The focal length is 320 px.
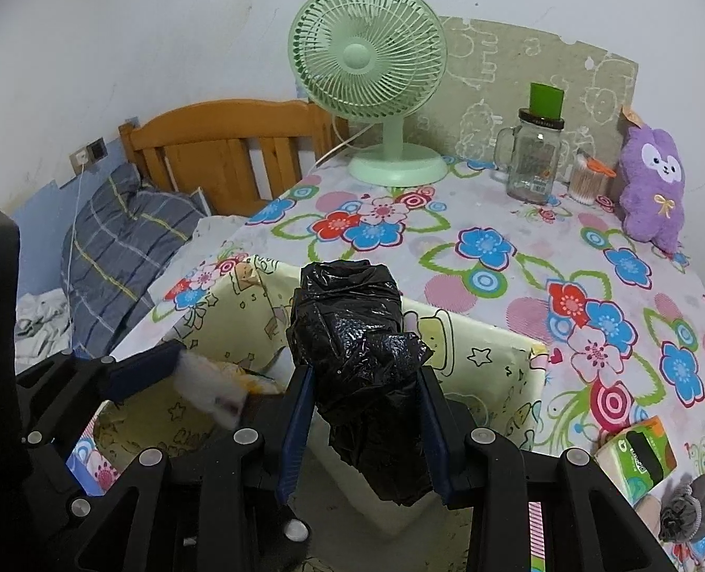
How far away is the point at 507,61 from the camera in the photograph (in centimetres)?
41.3

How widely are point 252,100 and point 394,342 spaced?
762 mm

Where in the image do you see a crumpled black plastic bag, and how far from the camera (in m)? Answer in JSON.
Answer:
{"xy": [360, 343], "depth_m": 0.111}

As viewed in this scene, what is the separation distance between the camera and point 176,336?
16.8 centimetres

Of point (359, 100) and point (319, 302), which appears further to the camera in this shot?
point (359, 100)

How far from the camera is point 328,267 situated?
136mm

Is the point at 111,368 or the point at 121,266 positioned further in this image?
the point at 121,266

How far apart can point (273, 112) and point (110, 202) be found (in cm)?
70.1

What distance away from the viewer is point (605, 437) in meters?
0.177

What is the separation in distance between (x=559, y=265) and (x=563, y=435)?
21.6 cm

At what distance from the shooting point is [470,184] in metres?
0.488

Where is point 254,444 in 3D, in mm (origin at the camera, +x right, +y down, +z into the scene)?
(-26, 41, 74)

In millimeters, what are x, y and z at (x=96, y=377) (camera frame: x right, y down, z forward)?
(-114, 39, 105)

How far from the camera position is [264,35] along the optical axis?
1.789 feet

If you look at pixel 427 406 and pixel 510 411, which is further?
pixel 510 411

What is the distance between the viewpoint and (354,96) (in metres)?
0.377

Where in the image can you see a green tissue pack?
(637, 453)

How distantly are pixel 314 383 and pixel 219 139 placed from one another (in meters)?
0.860

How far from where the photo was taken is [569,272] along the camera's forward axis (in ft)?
1.047
